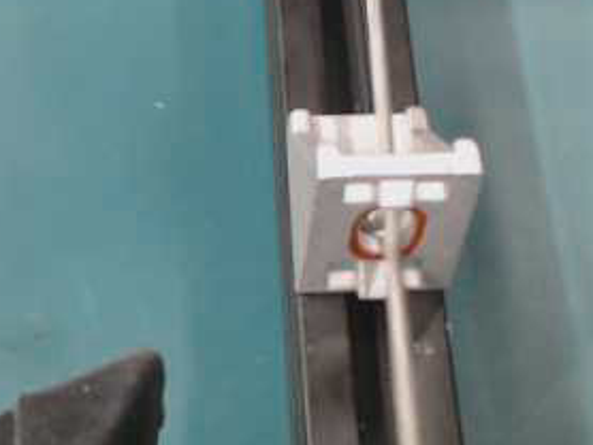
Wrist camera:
Camera-to-pixel (124, 226) range? In mm, please. Roughly is fine.
230 millimetres
How far back from the lens is pixel (199, 231)? In mm, please. Roughly is fine.
231 millimetres
closer to camera: pixel (434, 382) or pixel (500, 431)?
Pixel (434, 382)
Is pixel (510, 441) out past 90 millimetres from the camera?
Yes
Using depth, how far is pixel (24, 24) from pixel (124, 226)? In mm, please. Roughly is fine.
48 millimetres
Find which of pixel (24, 24) and pixel (254, 358) lies farther from the camera.
Pixel (24, 24)
Quick check: how far is pixel (254, 358) from pixel (500, 431)? In mm, please. Roughly is fine.
40 millimetres
